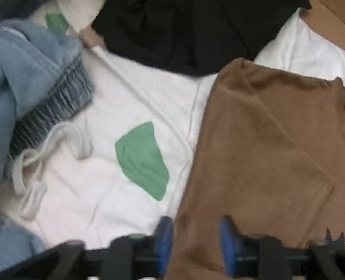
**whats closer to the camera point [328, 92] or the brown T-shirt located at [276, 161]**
the brown T-shirt located at [276, 161]

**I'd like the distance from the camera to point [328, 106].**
37.0 cm

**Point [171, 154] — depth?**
29.4 cm

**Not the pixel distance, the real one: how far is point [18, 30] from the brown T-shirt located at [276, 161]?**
29.4 cm

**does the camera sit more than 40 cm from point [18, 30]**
no

